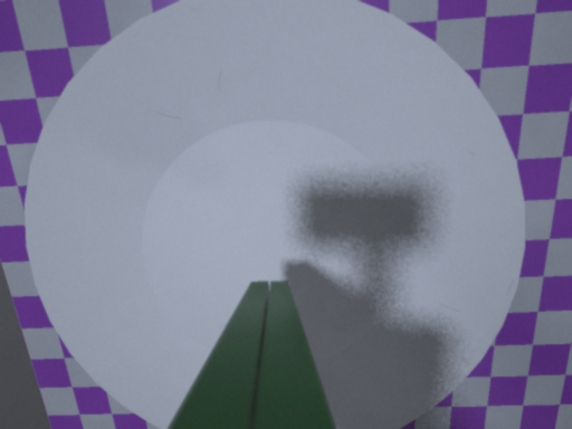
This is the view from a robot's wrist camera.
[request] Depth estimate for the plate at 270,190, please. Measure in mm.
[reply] ~167 mm
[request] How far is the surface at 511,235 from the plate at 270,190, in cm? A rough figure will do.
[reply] ~12 cm
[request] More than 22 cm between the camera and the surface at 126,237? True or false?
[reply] false
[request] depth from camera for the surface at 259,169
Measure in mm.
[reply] ~164 mm
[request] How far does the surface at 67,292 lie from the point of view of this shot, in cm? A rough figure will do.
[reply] ~17 cm
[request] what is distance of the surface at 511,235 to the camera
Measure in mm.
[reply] ~156 mm
